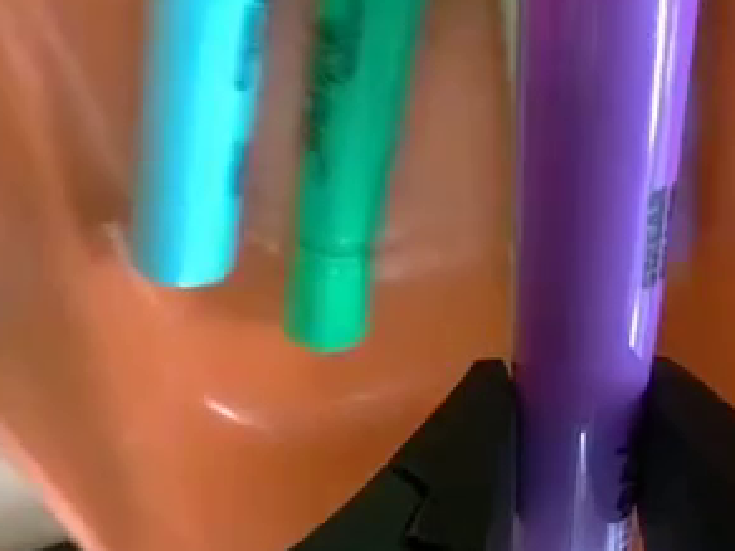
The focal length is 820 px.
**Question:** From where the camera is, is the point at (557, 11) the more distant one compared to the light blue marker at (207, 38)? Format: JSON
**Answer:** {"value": false}

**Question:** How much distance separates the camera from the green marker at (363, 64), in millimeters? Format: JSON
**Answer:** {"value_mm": 132}

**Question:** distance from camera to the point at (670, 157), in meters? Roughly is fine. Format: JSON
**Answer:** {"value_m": 0.07}

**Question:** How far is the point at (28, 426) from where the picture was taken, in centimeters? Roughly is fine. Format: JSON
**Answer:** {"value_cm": 14}

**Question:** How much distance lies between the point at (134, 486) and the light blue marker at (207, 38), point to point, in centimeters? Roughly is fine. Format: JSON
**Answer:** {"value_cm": 9}

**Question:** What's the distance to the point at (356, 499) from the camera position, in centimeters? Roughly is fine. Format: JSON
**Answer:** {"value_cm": 7}

